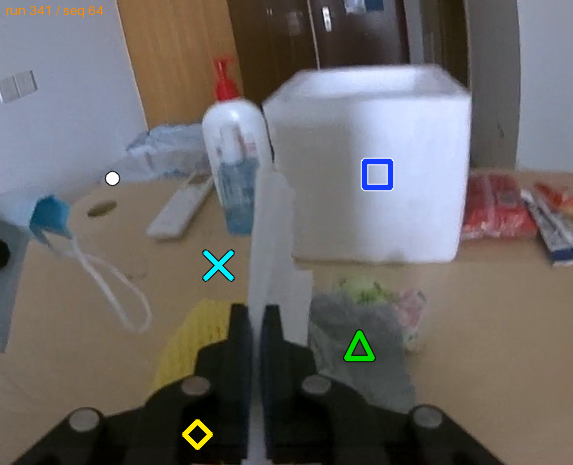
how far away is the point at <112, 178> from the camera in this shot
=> 1430 mm
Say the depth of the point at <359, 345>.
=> 249 mm
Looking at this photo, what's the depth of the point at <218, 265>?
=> 384 mm
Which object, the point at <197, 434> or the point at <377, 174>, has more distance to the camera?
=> The point at <377, 174>
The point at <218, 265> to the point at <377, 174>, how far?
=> 193 mm
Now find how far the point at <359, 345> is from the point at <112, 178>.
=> 1462 mm
